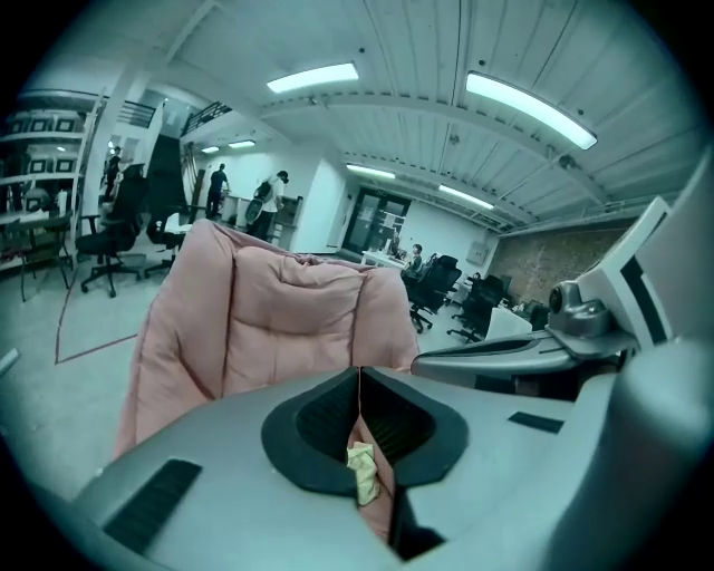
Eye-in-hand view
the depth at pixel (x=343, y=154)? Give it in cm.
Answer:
Around 368.1 cm.
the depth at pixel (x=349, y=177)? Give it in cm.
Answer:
Around 445.6 cm.
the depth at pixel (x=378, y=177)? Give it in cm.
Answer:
Around 418.2 cm.
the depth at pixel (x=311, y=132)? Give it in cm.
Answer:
Around 287.3 cm.
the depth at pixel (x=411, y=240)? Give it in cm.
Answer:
Around 451.1 cm.
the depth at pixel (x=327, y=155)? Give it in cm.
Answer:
Around 330.9 cm.
